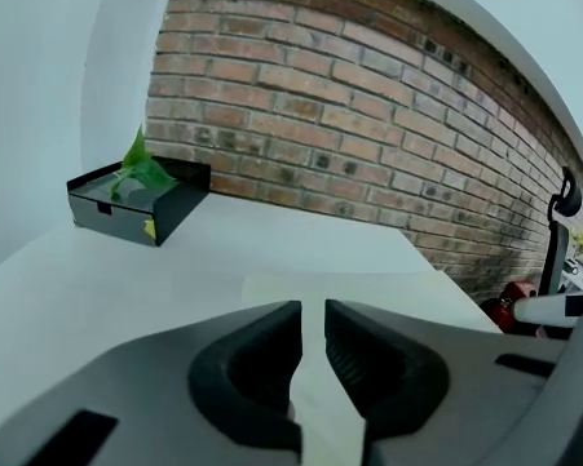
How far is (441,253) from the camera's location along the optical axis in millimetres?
685

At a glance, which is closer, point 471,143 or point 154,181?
point 154,181

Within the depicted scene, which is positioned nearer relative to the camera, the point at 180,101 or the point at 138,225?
the point at 138,225

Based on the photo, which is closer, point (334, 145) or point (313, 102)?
point (313, 102)

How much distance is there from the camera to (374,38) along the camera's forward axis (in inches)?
13.55

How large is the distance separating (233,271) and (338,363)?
0.25 metres

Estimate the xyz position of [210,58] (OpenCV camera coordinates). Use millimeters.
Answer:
(-234, -452, 387)

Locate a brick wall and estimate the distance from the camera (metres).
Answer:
(353, 100), 0.435 metres

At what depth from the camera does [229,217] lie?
0.47 metres

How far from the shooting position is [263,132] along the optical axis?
0.48m

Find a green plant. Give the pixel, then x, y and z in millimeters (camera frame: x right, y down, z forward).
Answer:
(144, 168), at (-311, -124, 350)

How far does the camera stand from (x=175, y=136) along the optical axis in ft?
1.61

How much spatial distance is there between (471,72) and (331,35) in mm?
499

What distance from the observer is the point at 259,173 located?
54.1 centimetres

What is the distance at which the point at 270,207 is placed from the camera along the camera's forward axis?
56.7 cm

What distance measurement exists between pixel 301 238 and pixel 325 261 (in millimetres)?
91

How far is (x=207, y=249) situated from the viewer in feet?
1.16

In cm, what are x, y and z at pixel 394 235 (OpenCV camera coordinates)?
(32.1, 1.4, 56.1)

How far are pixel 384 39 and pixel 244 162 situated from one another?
53.6cm
